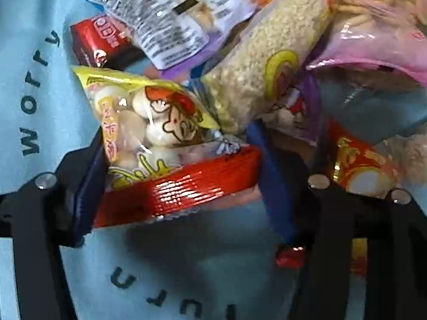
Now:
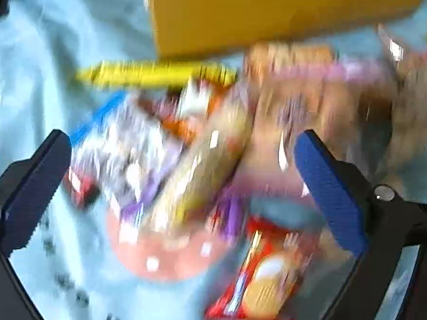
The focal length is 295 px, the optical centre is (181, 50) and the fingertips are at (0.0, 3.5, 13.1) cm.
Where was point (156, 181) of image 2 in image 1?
[224, 32]
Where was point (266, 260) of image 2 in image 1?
[361, 170]
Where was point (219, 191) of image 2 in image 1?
[312, 53]
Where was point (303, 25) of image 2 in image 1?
out of view
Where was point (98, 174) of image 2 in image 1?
[137, 20]
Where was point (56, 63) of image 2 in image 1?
out of view
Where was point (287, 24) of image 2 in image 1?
out of view
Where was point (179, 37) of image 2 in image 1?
out of view
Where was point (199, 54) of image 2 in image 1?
out of view
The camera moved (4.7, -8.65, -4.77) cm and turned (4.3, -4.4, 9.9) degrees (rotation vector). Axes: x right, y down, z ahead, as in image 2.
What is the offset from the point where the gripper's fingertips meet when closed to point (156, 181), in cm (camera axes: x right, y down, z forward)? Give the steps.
Match in image 1: (224, 32)
Lens distortion: too large to triangulate
Depth ≈ 18.2 cm
Right of the camera ≈ -1.7 cm
Down from the camera ≈ 8.8 cm
From the fingertips = (right, down, depth) - fingertips = (-1.7, 8.8, 18.2) - (0.0, 3.5, 13.1) = (-1.7, 5.3, 5.1) cm
Would closing now pinch that exact spot? no
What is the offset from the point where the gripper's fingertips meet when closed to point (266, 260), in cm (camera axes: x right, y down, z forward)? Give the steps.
Match in image 1: (361, 170)
Lens distortion: too large to triangulate
Depth ≈ 14.9 cm
Right of the camera ≈ 5.5 cm
Down from the camera ≈ 13.7 cm
From the fingertips = (right, down, depth) - fingertips = (5.5, 13.7, 14.9) - (0.0, 3.5, 13.1) = (5.5, 10.2, 1.8) cm
Would closing now pinch that exact spot? no
